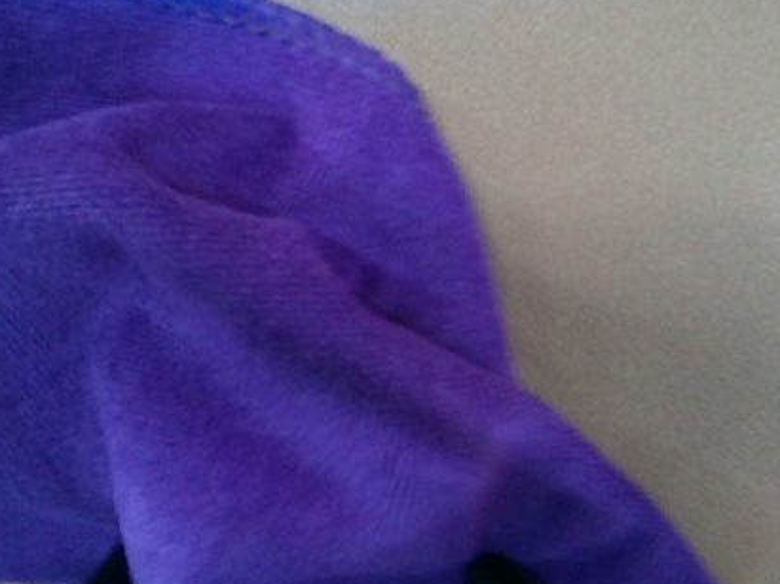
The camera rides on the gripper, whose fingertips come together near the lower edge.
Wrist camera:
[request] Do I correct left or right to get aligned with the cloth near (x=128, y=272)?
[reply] Easy: left.
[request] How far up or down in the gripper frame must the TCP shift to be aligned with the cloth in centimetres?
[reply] 7.0 cm up in the tool frame.
